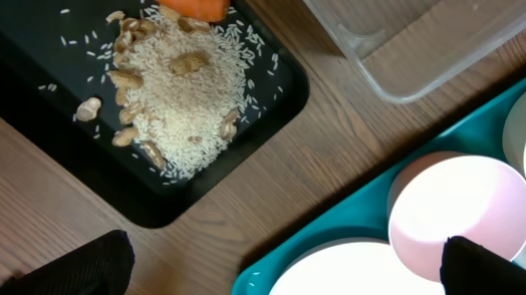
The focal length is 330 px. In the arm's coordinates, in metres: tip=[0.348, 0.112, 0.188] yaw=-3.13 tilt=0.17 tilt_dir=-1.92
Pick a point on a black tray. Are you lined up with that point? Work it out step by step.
Black tray: pixel (20, 58)
Spot straight below the gripper: (274, 106)
Gap right in the picture ~ -0.204 m
Gap up in the picture ~ 0.038 m
Picture right, in the arm's axes = (cos(yaw), sin(yaw)) = (cos(-3.13), sin(-3.13)) = (-1.000, -0.012)
Picture up, in the arm's axes = (-sin(yaw), cos(yaw)) = (0.012, -1.000)
Move = gap right * picture right + gap up * picture up = -0.204 * (-1.000, -0.012) + 0.038 * (0.012, -1.000) = (0.204, -0.036) m
New position = tip + move = (0.348, 0.112) + (0.204, -0.036) = (0.552, 0.076) m
Length of the move = sqrt(0.204**2 + (-0.036)**2) = 0.207 m
Lined up (within 0.02 m)? 0.207 >= 0.02, so no
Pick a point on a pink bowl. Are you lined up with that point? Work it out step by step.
Pink bowl: pixel (460, 193)
Spot straight below the gripper: (274, 106)
Gap right in the picture ~ 0.169 m
Gap up in the picture ~ -0.077 m
Picture right, in the arm's axes = (cos(yaw), sin(yaw)) = (cos(-3.13), sin(-3.13)) = (-1.000, -0.012)
Picture up, in the arm's axes = (-sin(yaw), cos(yaw)) = (0.012, -1.000)
Move = gap right * picture right + gap up * picture up = 0.169 * (-1.000, -0.012) + (-0.077) * (0.012, -1.000) = (-0.170, 0.075) m
New position = tip + move = (0.348, 0.112) + (-0.170, 0.075) = (0.178, 0.187) m
Length of the move = sqrt((-0.170)**2 + 0.075**2) = 0.186 m
Lined up (within 0.02 m)? 0.186 >= 0.02, so no
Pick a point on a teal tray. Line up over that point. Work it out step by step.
Teal tray: pixel (357, 218)
Spot straight below the gripper: (274, 106)
Gap right in the picture ~ 0.081 m
Gap up in the picture ~ -0.110 m
Picture right, in the arm's axes = (cos(yaw), sin(yaw)) = (cos(-3.13), sin(-3.13)) = (-1.000, -0.012)
Picture up, in the arm's axes = (-sin(yaw), cos(yaw)) = (0.012, -1.000)
Move = gap right * picture right + gap up * picture up = 0.081 * (-1.000, -0.012) + (-0.110) * (0.012, -1.000) = (-0.082, 0.109) m
New position = tip + move = (0.348, 0.112) + (-0.082, 0.109) = (0.266, 0.221) m
Length of the move = sqrt((-0.082)**2 + 0.109**2) = 0.136 m
Lined up to begin with (within 0.02 m)? 0.136 >= 0.02, so no
